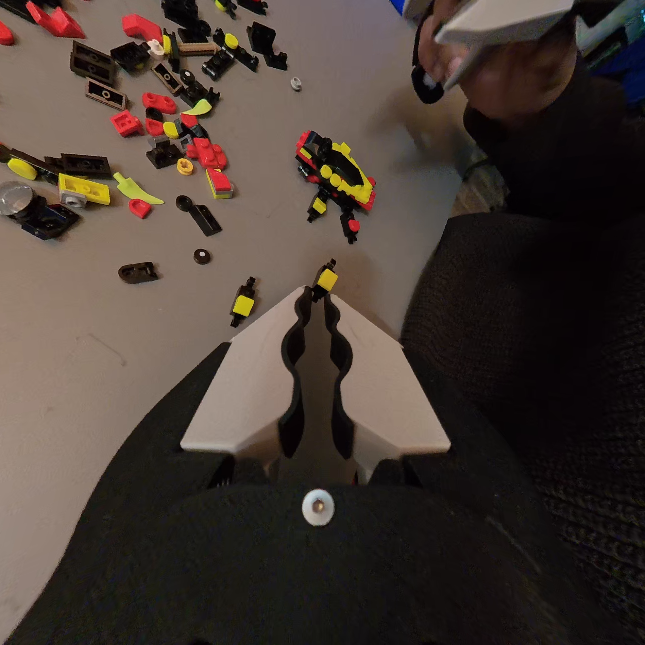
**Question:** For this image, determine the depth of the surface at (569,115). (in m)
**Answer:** 0.245 m or so.

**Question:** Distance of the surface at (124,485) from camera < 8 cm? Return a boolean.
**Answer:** True

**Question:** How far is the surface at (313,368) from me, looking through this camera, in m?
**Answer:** Roughly 0.168 m from the viewpoint.

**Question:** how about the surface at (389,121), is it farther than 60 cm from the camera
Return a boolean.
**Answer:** False

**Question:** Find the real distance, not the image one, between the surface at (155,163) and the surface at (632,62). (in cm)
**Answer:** Roughly 256.9 cm.

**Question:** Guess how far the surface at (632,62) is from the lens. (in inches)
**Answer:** The camera is 57.7 in from the surface at (632,62).

